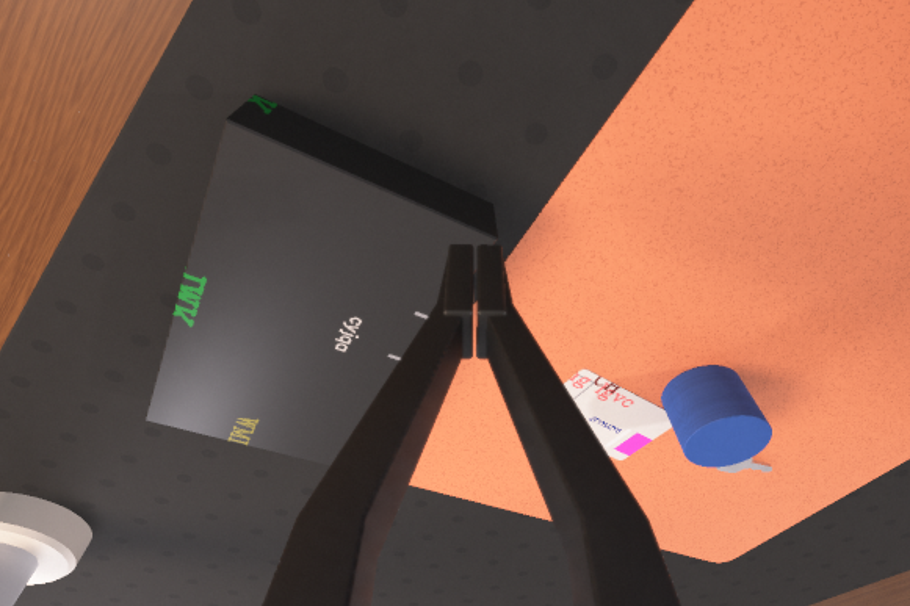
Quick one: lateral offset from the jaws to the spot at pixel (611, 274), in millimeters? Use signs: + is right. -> +66
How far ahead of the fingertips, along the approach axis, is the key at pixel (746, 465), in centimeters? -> 6.3
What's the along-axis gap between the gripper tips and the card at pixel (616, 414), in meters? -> 0.065
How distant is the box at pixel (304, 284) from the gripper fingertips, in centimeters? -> 9.0
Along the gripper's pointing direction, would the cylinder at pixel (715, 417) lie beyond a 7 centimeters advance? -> no
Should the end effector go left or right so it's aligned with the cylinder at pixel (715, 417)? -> right
